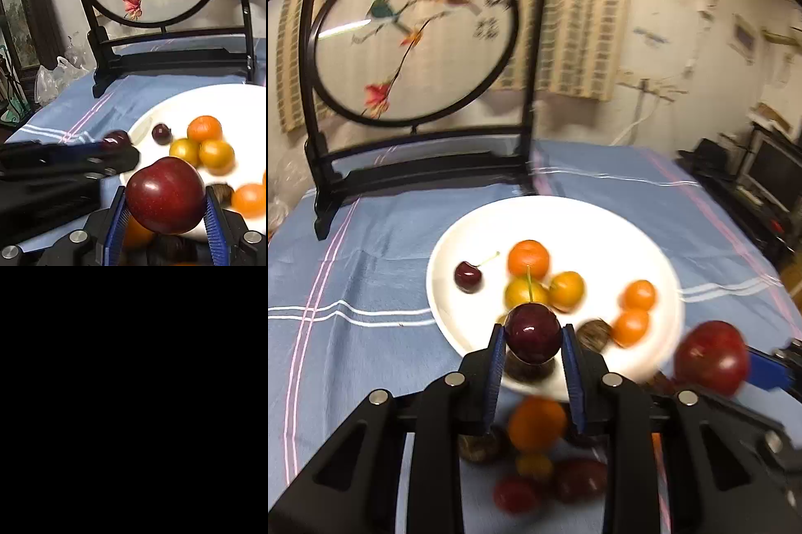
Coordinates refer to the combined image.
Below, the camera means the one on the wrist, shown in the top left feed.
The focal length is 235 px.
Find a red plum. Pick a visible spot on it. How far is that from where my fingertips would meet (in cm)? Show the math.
Where the fingertips would meet: at (168, 198), depth ≈ 12.9 cm
Red plum: at (165, 195), depth ≈ 9.8 cm
Forward = object depth − fingertip depth = 9.8 − 12.9 = -3.1 cm
Right of the fingertips ≈ -0.1 cm
Down from the fingertips ≈ -1.0 cm
Distance = √(forward² + right² + down²) = √((-3.1)² + (-0.1)² + (-1.0)²) = 3.3 cm
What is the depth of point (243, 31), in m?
0.38
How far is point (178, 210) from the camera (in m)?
0.10
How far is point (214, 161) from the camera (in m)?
0.25
